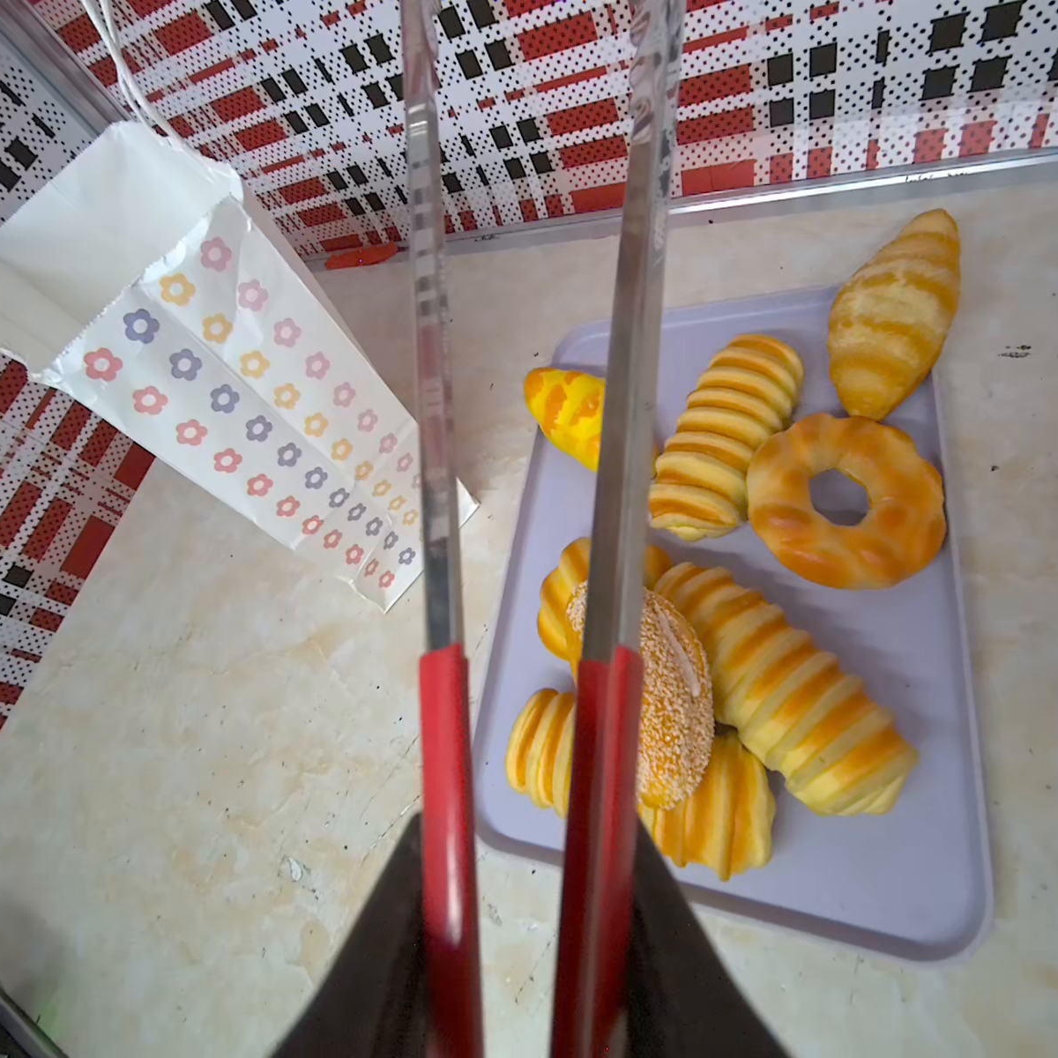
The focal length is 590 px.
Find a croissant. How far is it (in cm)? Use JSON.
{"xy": [801, 711], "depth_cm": 27.9}
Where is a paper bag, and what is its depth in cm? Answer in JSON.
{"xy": [154, 302], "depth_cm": 26.9}
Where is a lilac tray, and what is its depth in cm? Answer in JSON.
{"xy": [883, 883], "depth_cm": 27.9}
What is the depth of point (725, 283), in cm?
48.0
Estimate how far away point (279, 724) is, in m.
0.46
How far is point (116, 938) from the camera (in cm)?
43.6
